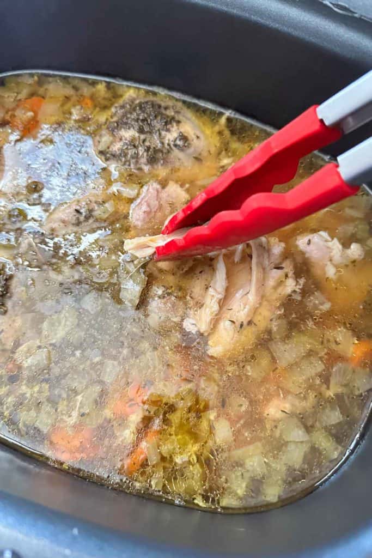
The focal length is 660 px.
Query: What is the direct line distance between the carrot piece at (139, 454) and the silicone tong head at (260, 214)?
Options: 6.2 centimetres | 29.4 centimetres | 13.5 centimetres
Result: 13.5 centimetres
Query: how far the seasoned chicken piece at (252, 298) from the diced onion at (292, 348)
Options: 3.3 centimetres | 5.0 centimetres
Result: 3.3 centimetres
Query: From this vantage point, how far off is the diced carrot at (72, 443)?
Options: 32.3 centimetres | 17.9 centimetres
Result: 32.3 centimetres
